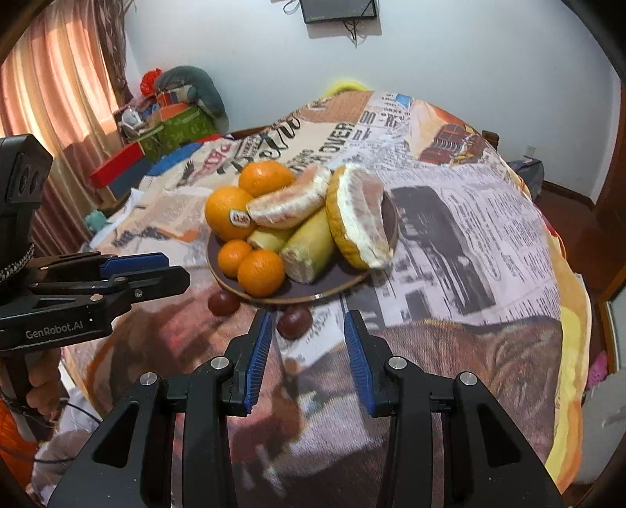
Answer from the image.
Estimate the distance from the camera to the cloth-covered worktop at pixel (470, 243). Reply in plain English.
Approximately 0.205 meters.
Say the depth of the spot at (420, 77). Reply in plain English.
0.969 meters from the camera.
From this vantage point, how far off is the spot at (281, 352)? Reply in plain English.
Looks like 0.162 meters.
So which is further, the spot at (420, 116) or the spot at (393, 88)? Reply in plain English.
The spot at (393, 88) is the more distant one.
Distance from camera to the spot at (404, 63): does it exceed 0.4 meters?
Yep
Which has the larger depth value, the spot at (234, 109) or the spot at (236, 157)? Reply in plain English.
The spot at (234, 109), it's more distant.
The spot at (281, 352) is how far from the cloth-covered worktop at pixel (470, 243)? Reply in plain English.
Around 0.206 meters.
